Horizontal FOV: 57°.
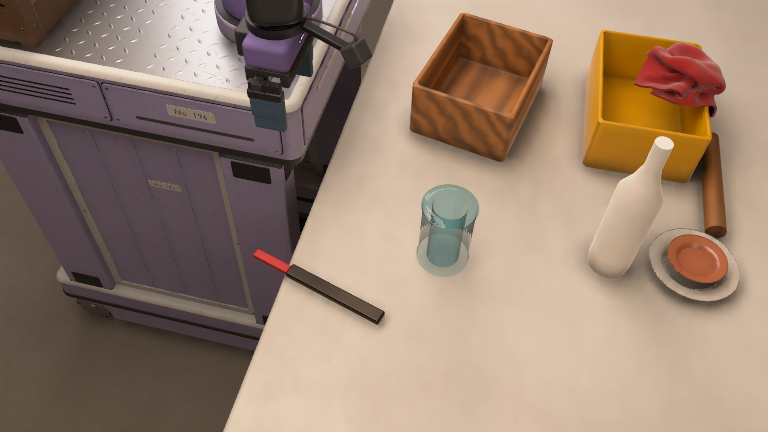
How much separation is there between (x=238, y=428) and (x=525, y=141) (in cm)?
76.7

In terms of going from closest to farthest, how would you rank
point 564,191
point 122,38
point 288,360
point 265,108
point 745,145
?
point 265,108 < point 288,360 < point 122,38 < point 564,191 < point 745,145

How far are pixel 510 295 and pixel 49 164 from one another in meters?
0.948

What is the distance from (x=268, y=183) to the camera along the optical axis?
4.233 feet

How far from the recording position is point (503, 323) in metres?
1.131

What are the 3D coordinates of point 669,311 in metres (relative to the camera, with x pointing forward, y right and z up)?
(1.154, 0.468, -0.157)

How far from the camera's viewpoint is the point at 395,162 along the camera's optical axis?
134.6 cm

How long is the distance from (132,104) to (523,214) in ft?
2.340

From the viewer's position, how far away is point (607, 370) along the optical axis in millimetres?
1084

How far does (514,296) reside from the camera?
3.819ft

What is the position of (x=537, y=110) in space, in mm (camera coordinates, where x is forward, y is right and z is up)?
(1449, 316, 217)

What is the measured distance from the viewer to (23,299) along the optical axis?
1986 mm

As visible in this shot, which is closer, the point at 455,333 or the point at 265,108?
the point at 265,108

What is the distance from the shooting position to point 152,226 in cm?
154.5

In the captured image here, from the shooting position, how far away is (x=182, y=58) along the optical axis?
1.196 metres

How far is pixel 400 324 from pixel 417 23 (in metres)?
0.794

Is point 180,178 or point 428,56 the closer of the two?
point 180,178

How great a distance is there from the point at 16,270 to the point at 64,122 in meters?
0.917

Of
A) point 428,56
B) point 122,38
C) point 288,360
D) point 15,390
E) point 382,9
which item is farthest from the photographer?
point 382,9

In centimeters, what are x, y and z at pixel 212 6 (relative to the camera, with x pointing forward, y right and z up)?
(129.0, -31.4, 38.4)

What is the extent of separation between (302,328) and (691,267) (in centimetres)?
65.5

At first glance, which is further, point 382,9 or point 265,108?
point 382,9

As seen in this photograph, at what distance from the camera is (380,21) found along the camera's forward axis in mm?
2843
